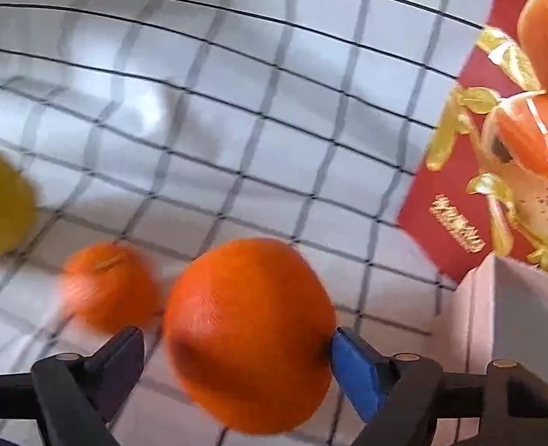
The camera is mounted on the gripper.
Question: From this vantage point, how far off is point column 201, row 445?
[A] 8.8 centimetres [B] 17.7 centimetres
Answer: [B]

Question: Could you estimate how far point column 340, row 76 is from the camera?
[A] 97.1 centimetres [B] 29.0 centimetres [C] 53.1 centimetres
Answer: [B]

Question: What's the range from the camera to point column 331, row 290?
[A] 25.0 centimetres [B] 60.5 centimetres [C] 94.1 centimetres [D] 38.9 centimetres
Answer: [A]

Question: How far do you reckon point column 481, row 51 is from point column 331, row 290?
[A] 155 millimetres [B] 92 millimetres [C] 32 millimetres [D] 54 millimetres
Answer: [A]

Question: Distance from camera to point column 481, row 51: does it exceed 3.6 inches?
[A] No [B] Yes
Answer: [B]

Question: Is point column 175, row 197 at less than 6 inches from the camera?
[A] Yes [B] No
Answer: [B]

